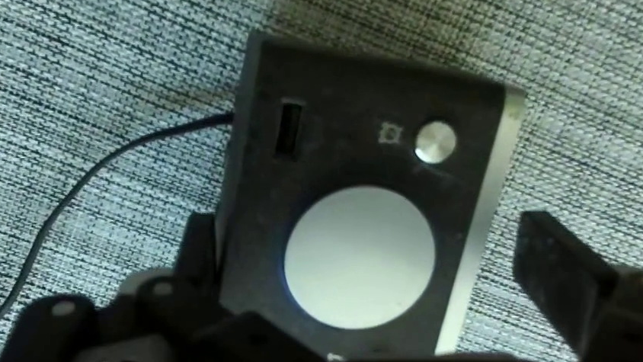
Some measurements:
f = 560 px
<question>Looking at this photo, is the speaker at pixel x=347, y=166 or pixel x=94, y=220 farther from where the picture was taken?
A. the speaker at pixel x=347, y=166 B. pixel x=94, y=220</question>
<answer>B.</answer>
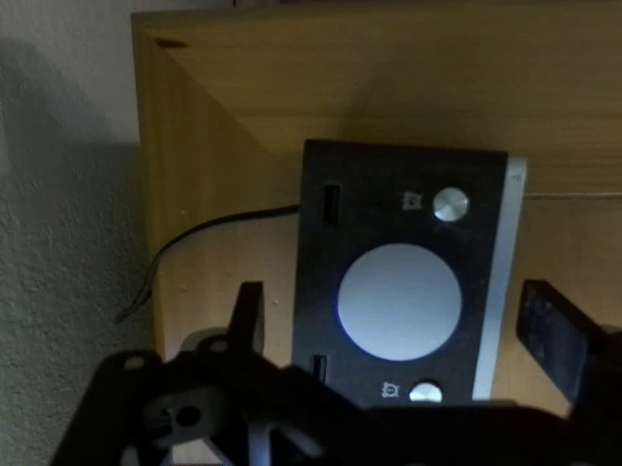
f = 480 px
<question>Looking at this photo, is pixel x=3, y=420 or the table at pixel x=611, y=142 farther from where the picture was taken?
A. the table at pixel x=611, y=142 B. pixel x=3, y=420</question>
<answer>B.</answer>
